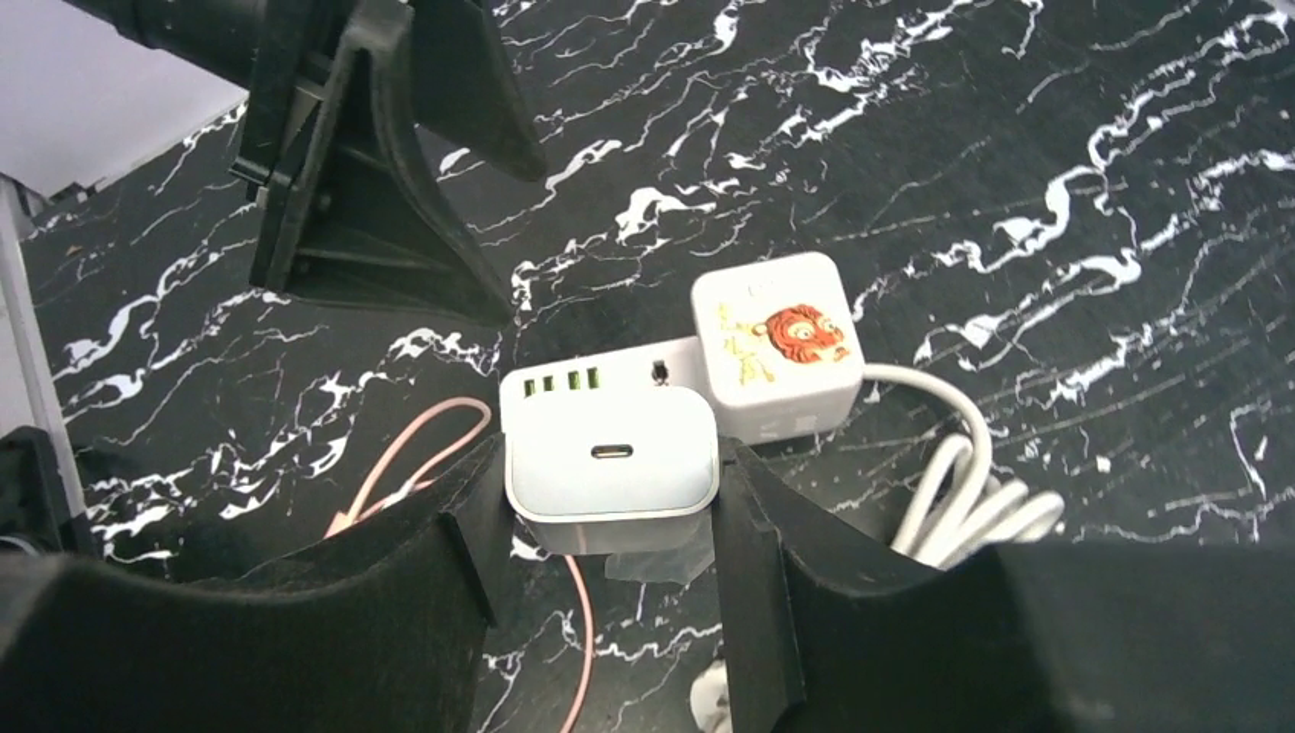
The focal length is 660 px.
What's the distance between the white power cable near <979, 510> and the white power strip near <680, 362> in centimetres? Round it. approx 14 cm
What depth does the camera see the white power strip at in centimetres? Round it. That's 31 cm.
